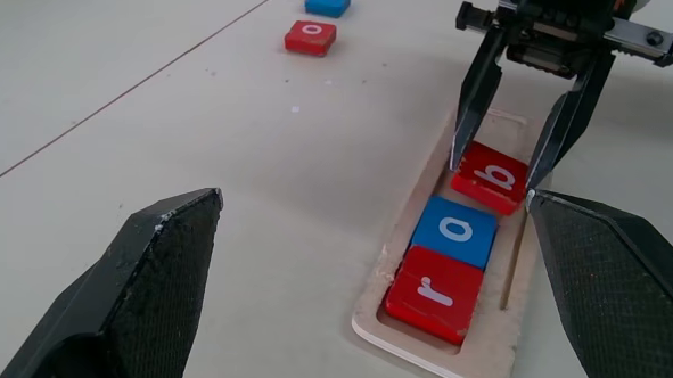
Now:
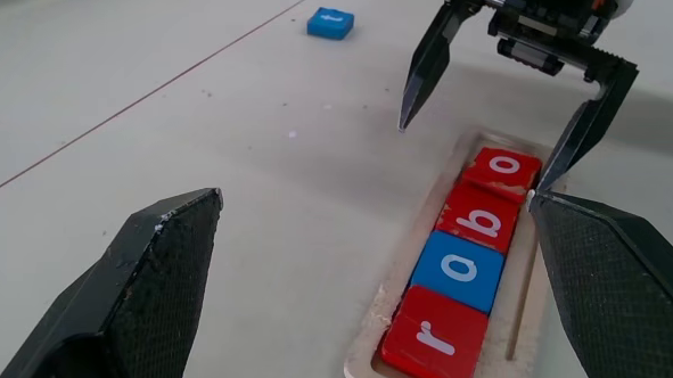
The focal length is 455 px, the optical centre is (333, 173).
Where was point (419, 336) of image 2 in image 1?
[420, 290]
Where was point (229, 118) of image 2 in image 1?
[234, 95]
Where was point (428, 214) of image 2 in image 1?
[426, 181]
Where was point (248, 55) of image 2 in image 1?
[249, 33]
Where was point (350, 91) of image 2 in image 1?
[349, 67]
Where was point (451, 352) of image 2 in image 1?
[449, 303]
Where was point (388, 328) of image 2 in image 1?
[392, 284]
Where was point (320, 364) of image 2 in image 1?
[330, 317]
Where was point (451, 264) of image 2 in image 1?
[448, 226]
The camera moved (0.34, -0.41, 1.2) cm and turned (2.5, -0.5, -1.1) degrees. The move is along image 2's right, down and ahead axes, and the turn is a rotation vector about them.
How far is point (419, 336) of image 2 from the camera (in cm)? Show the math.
In image 1: (420, 290)
Lens distortion: small
Corrected for the turn = (420, 290) rotated by (-2.5, 0.5, 1.1) degrees = (423, 313)
Shift in y = 313 − 336 = -23 px
Pixels from centre = 313 − 173 = 140 px
Depth = (focal length × move down − pixels from centre × move ahead) / shift = (455 × (-0.41) − 140 × 1.2) / (-23) = (-186.55 − 168) / (-23) = -354.55 / (-23) = 15.4 cm
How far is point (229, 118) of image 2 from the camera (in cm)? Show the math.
In image 1: (234, 95)
Lens distortion: small
Corrected for the turn = (234, 95) rotated by (-2.5, 0.5, 1.1) degrees = (240, 114)
Shift in x = 240 − 229 = 11 px
Pixels from centre = 240 − 333 = -93 px
Depth = (focal length × move right − pixels from centre × move ahead) / shift = (455 × 0.34 − (-93) × 1.2) / 11 = (154.7 − (-111.6)) / 11 = 266.3 / 11 = 24.2 cm
